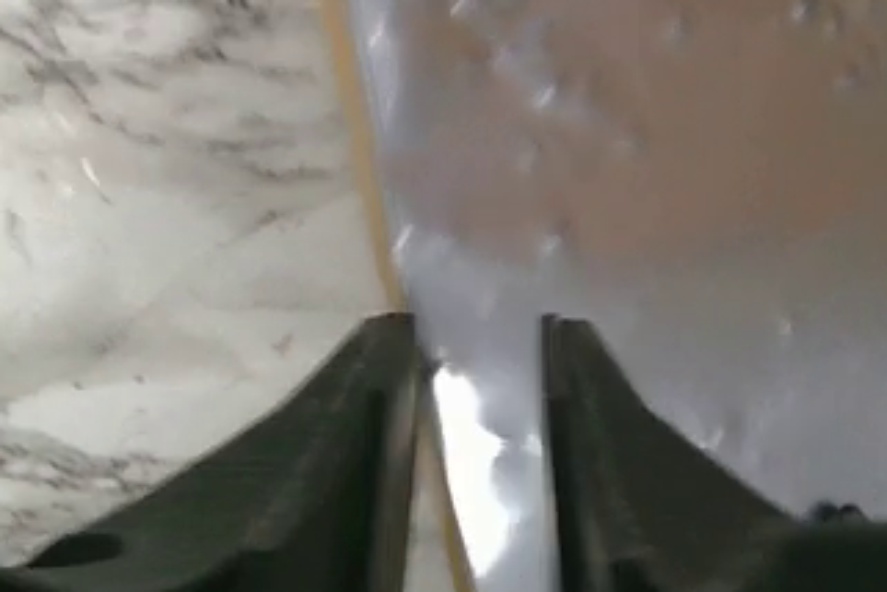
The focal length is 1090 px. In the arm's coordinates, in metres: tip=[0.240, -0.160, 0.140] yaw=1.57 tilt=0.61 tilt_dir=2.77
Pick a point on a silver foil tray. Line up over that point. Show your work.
Silver foil tray: at (700, 100)
Spot straight below the gripper: (430, 238)
Gap right in the image ≈ 0.060 m
Gap up in the image ≈ 0.015 m
Image right, in the arm's axes = (cos(yaw), sin(yaw)) = (cos(1.57), sin(1.57)) = (0.001, 1.000)
Image up, in the arm's axes = (-sin(yaw), cos(yaw)) = (-1.000, 0.001)
Move = gap right × image right + gap up × image up = 0.060 × (0.001, 1.000) + 0.015 × (-1.000, 0.001) = (-0.015, 0.060) m
New position = tip + move = (0.240, -0.160) + (-0.015, 0.060) = (0.225, -0.100) m
Distance to move = √((-0.015)² + 0.060²) = 0.062 m
Lined up before the move (within 0.02 m)? 0.062 ≥ 0.02, so no
